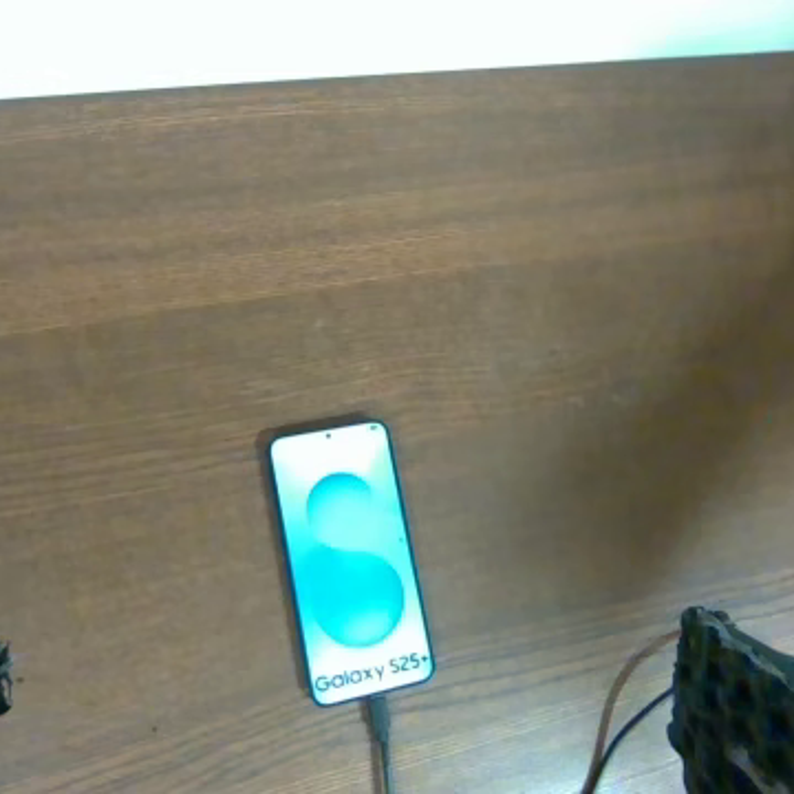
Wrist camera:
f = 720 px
I need the approach-axis distance from the fingertips to the phone at [360, 614].

25.1 cm.

How far must I translate sideways so my jaws align with the phone at [360, 614]?

Right: 0.6 cm.

